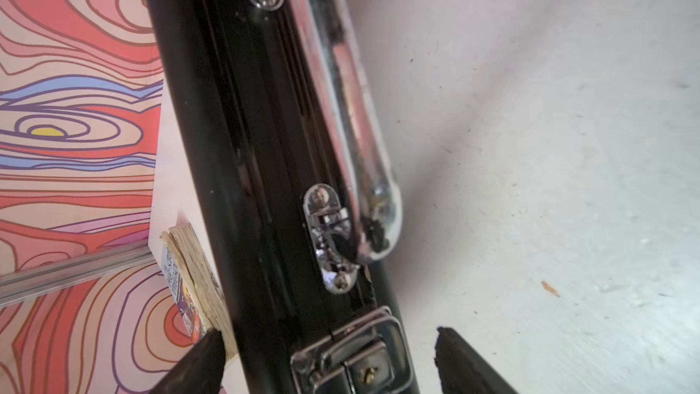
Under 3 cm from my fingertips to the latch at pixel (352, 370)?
Yes.
